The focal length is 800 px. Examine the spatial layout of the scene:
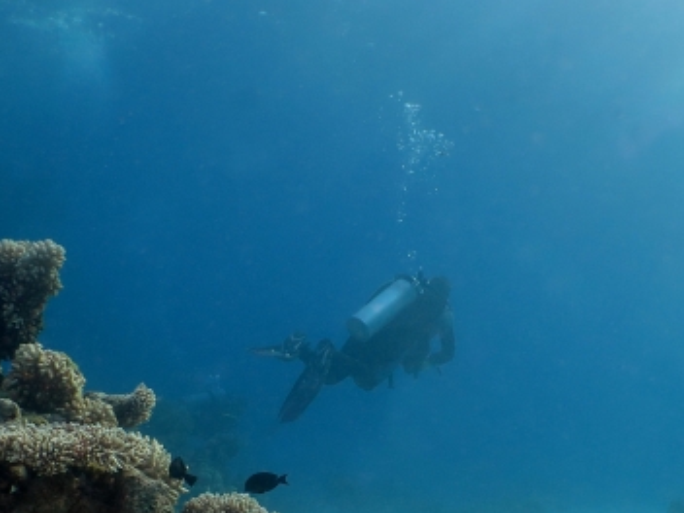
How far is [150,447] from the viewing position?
6.92 m

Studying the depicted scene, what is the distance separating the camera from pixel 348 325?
2311cm

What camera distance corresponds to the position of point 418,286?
80.8ft

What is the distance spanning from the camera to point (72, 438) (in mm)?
6348

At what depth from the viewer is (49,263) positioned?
8.24 meters

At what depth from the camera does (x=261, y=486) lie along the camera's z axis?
671 centimetres

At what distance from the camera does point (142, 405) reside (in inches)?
320

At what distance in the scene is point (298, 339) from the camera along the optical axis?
23.3m

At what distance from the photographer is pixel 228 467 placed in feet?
83.8
